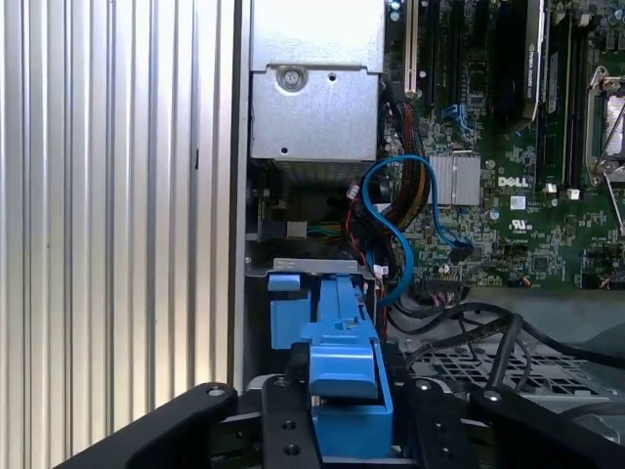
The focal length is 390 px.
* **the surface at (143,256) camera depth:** 14.3in.
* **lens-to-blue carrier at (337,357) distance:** 4.7in.
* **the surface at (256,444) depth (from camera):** 4.2in.
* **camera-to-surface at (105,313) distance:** 14.4in.
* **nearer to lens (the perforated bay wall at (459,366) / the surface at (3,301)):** The perforated bay wall at (459,366).
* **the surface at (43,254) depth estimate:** 14.3in.
